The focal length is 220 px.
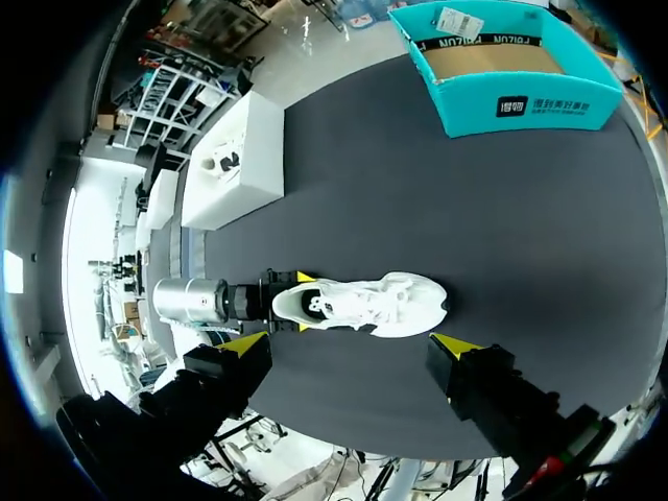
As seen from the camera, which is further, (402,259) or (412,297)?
(402,259)

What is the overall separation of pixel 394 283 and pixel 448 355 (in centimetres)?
22.8

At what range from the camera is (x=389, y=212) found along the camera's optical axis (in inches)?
15.46

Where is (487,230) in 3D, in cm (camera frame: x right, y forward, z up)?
(22.8, 31.0, 4.4)

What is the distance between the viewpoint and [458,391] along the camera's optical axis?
0.069 m

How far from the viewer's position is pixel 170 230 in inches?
40.75

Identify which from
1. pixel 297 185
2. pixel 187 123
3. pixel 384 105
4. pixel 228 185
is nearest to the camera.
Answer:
pixel 384 105

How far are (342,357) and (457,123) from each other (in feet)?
1.639

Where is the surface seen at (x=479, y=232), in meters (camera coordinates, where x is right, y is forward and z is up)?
(0.215, 0.317, 0.041)

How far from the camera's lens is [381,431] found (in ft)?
1.235

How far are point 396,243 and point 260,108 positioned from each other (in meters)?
0.500

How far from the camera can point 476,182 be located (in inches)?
12.49

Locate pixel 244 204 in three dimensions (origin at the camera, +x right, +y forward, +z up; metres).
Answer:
(-0.272, 0.510, 0.137)

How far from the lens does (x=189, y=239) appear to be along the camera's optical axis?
859 millimetres

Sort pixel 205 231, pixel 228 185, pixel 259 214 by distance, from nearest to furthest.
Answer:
pixel 259 214 → pixel 228 185 → pixel 205 231

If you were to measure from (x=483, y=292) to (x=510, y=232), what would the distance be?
0.112 meters

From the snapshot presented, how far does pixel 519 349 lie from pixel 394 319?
242 millimetres

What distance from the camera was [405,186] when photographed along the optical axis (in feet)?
1.242

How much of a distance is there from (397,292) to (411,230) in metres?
0.131

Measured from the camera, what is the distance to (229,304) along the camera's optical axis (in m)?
0.383

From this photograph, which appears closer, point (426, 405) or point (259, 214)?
point (426, 405)

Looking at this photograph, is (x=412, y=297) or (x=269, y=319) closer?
(x=412, y=297)

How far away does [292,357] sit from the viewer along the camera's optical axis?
1.620 ft
